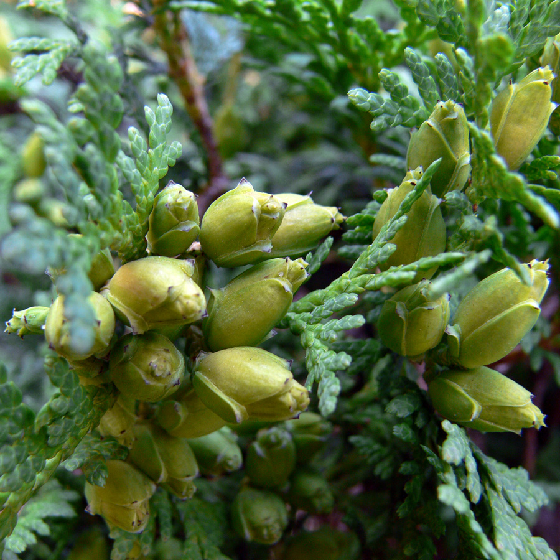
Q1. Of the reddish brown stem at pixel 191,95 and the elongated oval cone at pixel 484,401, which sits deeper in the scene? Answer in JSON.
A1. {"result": "reddish brown stem"}

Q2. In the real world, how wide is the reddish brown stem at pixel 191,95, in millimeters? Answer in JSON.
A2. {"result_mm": 3}

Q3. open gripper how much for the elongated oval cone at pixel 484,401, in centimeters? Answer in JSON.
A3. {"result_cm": 0.5}

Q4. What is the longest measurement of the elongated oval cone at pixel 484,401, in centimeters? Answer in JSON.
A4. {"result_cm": 1.0}

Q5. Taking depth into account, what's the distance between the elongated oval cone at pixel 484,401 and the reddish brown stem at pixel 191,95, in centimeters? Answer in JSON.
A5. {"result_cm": 5.8}

